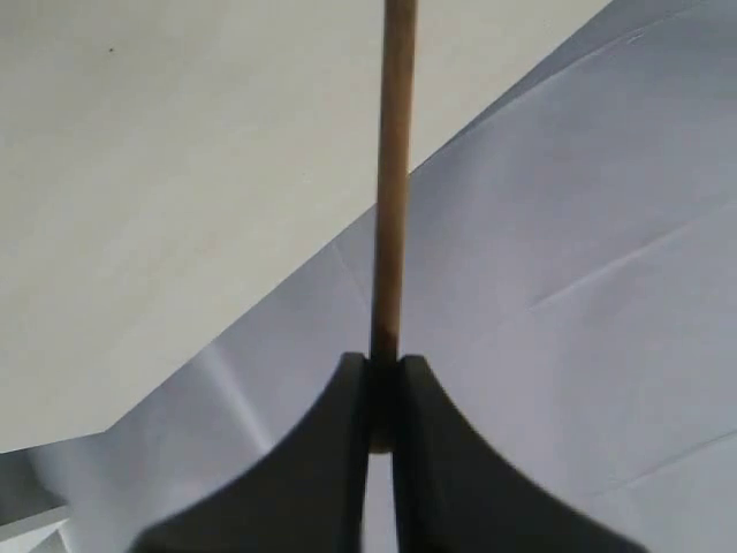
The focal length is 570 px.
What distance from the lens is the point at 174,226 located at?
0.466 meters

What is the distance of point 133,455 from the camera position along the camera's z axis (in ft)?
3.277

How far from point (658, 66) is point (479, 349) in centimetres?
40.7

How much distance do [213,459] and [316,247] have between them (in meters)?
0.483

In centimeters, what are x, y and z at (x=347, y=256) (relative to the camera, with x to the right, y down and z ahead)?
(-3.1, 0.4, 86.3)

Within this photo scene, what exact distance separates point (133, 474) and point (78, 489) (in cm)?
12.7

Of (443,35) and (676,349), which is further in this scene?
(676,349)

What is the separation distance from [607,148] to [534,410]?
0.340 m

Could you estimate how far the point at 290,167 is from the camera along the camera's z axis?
0.492 metres

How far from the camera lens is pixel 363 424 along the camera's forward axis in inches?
3.68

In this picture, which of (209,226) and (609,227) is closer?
(209,226)

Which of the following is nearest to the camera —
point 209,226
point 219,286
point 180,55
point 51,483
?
point 180,55

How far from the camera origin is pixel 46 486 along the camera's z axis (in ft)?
3.492

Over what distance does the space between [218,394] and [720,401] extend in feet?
2.334

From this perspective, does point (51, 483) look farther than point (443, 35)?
Yes

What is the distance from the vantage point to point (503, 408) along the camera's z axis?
741mm

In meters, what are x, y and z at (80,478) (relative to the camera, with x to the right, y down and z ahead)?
(-0.519, 0.407, 1.036)

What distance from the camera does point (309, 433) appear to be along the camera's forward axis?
0.083 m

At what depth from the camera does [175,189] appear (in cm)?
42.7

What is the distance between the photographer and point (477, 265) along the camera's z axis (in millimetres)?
755

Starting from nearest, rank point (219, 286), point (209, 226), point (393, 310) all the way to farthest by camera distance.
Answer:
point (393, 310)
point (209, 226)
point (219, 286)

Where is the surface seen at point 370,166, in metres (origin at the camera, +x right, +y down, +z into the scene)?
(0.003, -0.088, 0.575)

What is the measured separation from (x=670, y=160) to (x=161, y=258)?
574 millimetres
